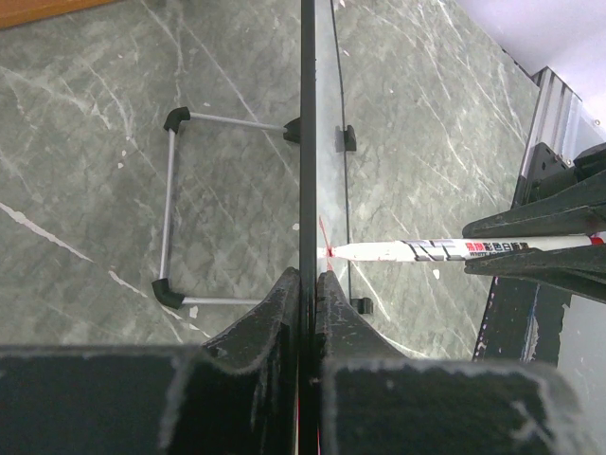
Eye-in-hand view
- Pick the nearer of pixel 31,55 and pixel 313,303.
- pixel 313,303
- In this picture, how far from the camera is pixel 458,410?
- roughly 3.1 cm
- Find the real distance, not the image one, between pixel 458,410 and pixel 277,426.
- roughly 4.2 cm
